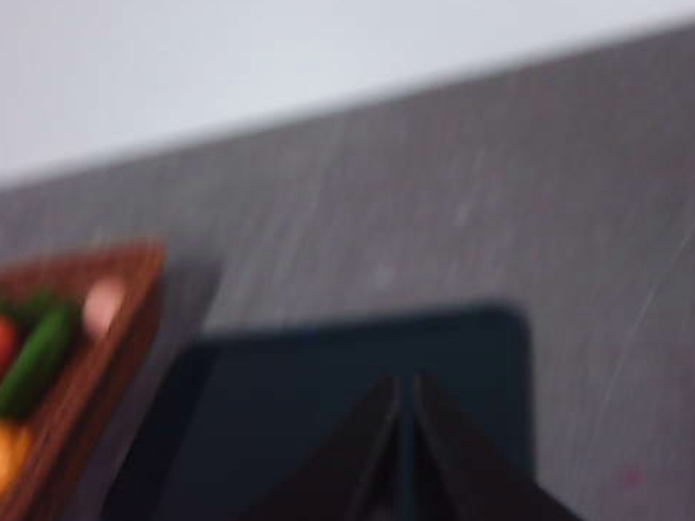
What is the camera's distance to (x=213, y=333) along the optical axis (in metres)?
0.535

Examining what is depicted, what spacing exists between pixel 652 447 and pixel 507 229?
0.700 feet

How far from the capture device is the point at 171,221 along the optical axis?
2.330 ft

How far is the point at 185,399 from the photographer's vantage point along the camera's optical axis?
0.484 meters

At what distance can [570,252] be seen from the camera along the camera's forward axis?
18.35 inches

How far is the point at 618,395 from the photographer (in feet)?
1.209

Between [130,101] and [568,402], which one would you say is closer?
[568,402]

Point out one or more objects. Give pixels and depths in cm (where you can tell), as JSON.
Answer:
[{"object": "black tray", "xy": [347, 398]}, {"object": "basket", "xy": [25, 398], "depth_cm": 51.6}]

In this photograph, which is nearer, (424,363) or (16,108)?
(424,363)

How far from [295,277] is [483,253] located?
0.529ft

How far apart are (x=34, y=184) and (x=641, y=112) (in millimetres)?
773

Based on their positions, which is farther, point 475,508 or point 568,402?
point 568,402

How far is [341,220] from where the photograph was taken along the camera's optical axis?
60.0 cm

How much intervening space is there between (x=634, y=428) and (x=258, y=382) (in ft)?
0.813

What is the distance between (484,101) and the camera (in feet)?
2.244

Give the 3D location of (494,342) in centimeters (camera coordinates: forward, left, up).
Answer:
(42.3, -9.6, -5.4)

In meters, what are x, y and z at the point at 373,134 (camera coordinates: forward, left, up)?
(0.709, -0.028, 0.137)

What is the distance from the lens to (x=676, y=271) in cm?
41.9
